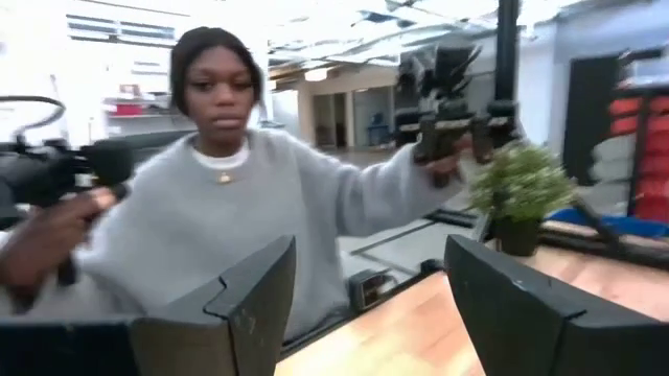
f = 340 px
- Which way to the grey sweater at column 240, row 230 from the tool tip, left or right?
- Left
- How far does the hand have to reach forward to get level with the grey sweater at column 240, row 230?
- 366 mm
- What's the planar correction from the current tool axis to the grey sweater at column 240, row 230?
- Left: 156 mm / down: 184 mm
